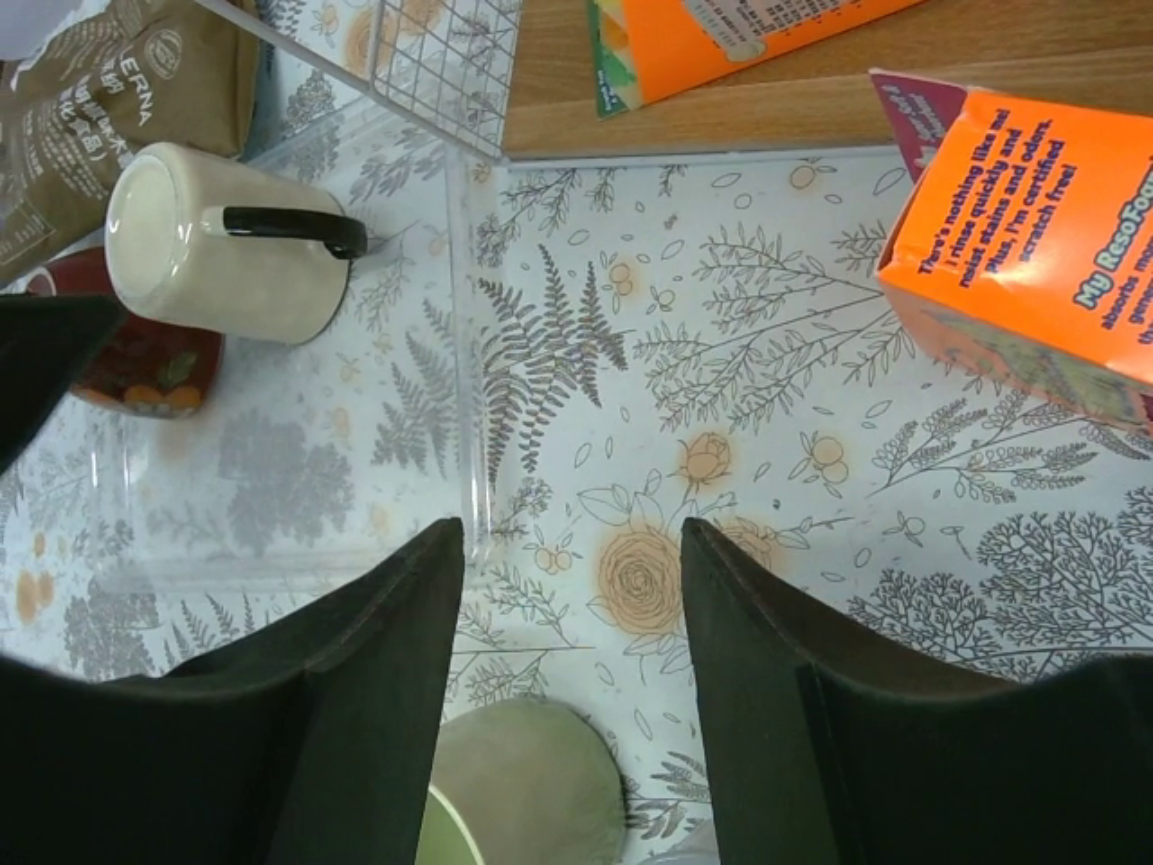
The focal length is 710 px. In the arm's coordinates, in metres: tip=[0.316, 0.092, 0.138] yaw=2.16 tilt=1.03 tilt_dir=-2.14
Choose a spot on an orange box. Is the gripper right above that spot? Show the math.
Orange box: pixel (1015, 269)
Going straight down, the gripper lands at: (769, 504)
Error right in the image ≈ 0.081 m
Error up in the image ≈ 0.049 m
Image right, in the arm's axes = (cos(yaw), sin(yaw)) = (cos(2.16), sin(2.16)) = (-0.556, 0.831)
Image up, in the arm's axes = (-sin(yaw), cos(yaw)) = (-0.831, -0.556)
Move = error right * image right + error up * image up = 0.081 * (-0.556, 0.831) + 0.049 * (-0.831, -0.556) = (-0.086, 0.040) m
New position = tip + move = (0.316, 0.092) + (-0.086, 0.040) = (0.230, 0.132) m
Distance to move = sqrt((-0.086)^2 + 0.040^2) = 0.095 m
Lined up (within 0.02 m)? 0.095 >= 0.02, so no
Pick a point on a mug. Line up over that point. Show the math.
Mug: pixel (226, 247)
Going straight down, the gripper lands at: (769, 504)
Error right in the image ≈ -0.232 m
Error up in the image ≈ 0.114 m
Image right, in the arm's axes = (cos(yaw), sin(yaw)) = (cos(2.16), sin(2.16)) = (-0.556, 0.831)
Image up, in the arm's axes = (-sin(yaw), cos(yaw)) = (-0.831, -0.556)
Move = error right * image right + error up * image up = -0.232 * (-0.556, 0.831) + 0.114 * (-0.831, -0.556) = (0.034, -0.256) m
New position = tip + move = (0.316, 0.092) + (0.034, -0.256) = (0.350, -0.164) m
Distance to move = sqrt(0.034^2 + (-0.256)^2) = 0.258 m
Lined up already (within 0.02 m)? 0.258 >= 0.02, so no
